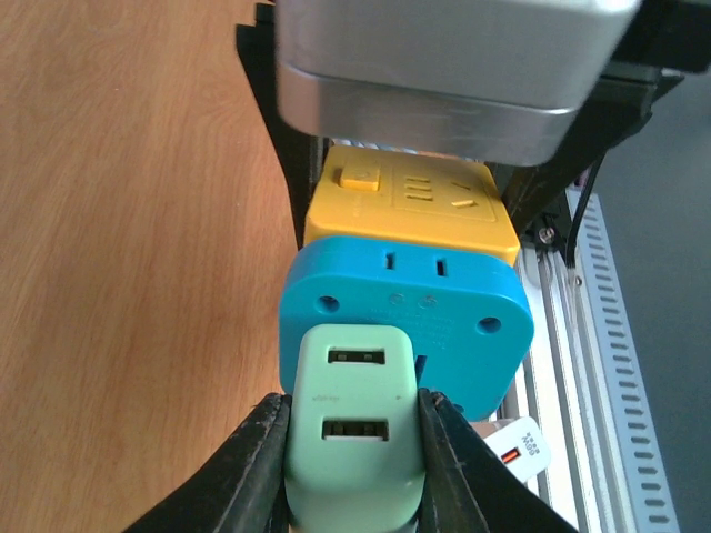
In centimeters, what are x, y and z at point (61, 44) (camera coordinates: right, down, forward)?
(-22.7, -17.1, 33.7)

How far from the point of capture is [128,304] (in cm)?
27.6

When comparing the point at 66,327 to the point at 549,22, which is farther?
the point at 66,327

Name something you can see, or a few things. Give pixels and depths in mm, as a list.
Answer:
- yellow socket block (411, 205): 125 mm
- mint-green USB plug (356, 428): 85 mm
- blue adapter (444, 311): 105 mm

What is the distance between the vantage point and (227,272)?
0.305 metres

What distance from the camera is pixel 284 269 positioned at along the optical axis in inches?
12.57

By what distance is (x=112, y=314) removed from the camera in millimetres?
271

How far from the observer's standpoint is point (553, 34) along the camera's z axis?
68 mm

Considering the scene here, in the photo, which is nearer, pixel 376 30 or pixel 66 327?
pixel 376 30

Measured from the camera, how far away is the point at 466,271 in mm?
106

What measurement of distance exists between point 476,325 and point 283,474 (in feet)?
0.184

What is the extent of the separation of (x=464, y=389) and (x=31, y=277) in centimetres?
27.3

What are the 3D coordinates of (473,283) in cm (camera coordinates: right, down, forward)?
(2.9, 0.5, 10.3)

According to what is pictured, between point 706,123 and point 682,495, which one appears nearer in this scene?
point 682,495

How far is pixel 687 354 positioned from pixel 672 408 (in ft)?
0.202

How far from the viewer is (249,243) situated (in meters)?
0.319

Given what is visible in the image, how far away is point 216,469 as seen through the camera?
0.062 metres

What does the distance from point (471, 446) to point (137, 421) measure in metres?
0.243
